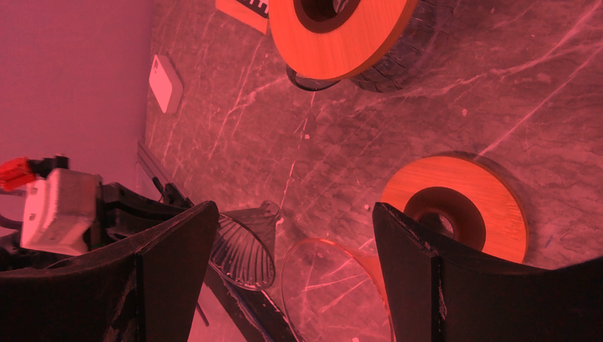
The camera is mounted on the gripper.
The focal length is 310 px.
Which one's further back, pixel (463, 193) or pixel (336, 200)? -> pixel (336, 200)
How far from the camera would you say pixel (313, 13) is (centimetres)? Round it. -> 21
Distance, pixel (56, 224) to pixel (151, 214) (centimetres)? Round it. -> 10
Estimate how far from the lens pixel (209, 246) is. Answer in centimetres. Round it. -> 14
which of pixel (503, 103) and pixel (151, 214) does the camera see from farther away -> pixel (151, 214)
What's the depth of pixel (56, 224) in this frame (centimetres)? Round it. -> 20
